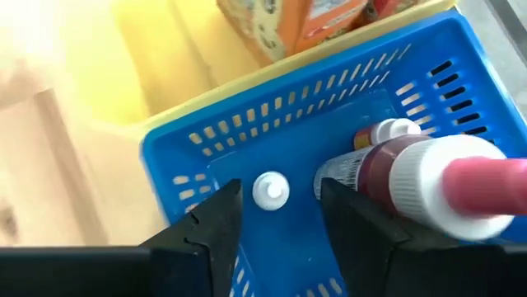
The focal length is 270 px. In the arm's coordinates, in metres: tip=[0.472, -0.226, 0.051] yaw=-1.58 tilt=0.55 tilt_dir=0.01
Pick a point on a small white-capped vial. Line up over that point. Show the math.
Small white-capped vial: pixel (271, 190)
Going straight down, the gripper lands at: (285, 193)
Offset right in the image ≈ -0.007 m
Offset up in the image ≈ 0.002 m
Image right, in the arm's axes = (cos(yaw), sin(yaw)) = (cos(-1.58), sin(-1.58)) = (-0.009, -1.000)
Image up, in the arm's axes = (-sin(yaw), cos(yaw)) = (1.000, -0.009)
Move = offset right · image right + offset up · image up = -0.007 · (-0.009, -1.000) + 0.002 · (1.000, -0.009) = (0.002, 0.007) m
New position = tip + move = (0.472, -0.226) + (0.002, 0.007) = (0.474, -0.219) m
Distance to move = √(0.002² + 0.007²) = 0.007 m
Already lined up (within 0.02 m)? 0.007 < 0.02, so yes
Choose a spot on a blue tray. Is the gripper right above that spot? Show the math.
Blue tray: pixel (190, 140)
Going straight down, the gripper lands at: (285, 193)
Offset right in the image ≈ -0.043 m
Offset up in the image ≈ 0.024 m
Image right, in the arm's axes = (cos(yaw), sin(yaw)) = (cos(-1.58), sin(-1.58)) = (-0.009, -1.000)
Image up, in the arm's axes = (-sin(yaw), cos(yaw)) = (1.000, -0.009)
Move = offset right · image right + offset up · image up = -0.043 · (-0.009, -1.000) + 0.024 · (1.000, -0.009) = (0.024, 0.043) m
New position = tip + move = (0.472, -0.226) + (0.024, 0.043) = (0.496, -0.183) m
Distance to move = √(0.024² + 0.043²) = 0.049 m
Lined up (within 0.02 m)? 0.049 ≥ 0.02, so no
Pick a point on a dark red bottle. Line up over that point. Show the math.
Dark red bottle: pixel (428, 186)
Going straight down, the gripper lands at: (285, 193)
Offset right in the image ≈ 0.031 m
Offset up in the image ≈ 0.001 m
Image right, in the arm's axes = (cos(yaw), sin(yaw)) = (cos(-1.58), sin(-1.58)) = (-0.009, -1.000)
Image up, in the arm's axes = (-sin(yaw), cos(yaw)) = (1.000, -0.009)
Move = offset right · image right + offset up · image up = 0.031 · (-0.009, -1.000) + 0.001 · (1.000, -0.009) = (0.001, -0.031) m
New position = tip + move = (0.472, -0.226) + (0.001, -0.031) = (0.473, -0.257) m
Distance to move = √(0.001² + (-0.031)²) = 0.031 m
Already lined up (within 0.02 m)? 0.031 ≥ 0.02, so no
